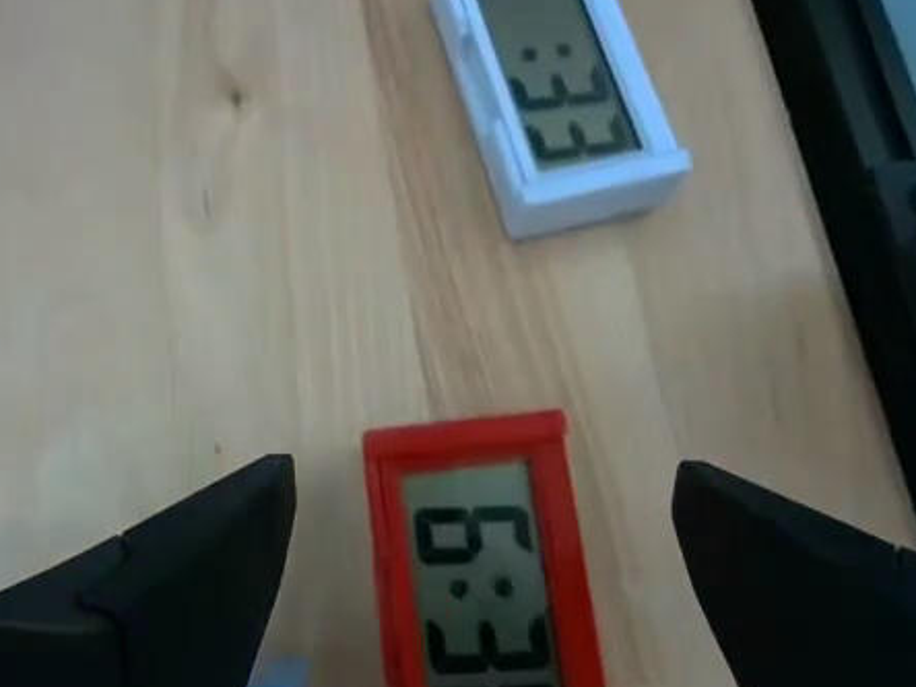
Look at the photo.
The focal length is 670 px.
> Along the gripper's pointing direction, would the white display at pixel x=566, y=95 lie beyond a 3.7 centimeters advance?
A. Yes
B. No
A
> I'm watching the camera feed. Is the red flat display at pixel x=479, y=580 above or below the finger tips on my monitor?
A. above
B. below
B
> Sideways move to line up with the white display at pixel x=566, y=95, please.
1.9 centimeters to the right
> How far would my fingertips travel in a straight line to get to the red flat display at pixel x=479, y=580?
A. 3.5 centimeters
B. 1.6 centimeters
B
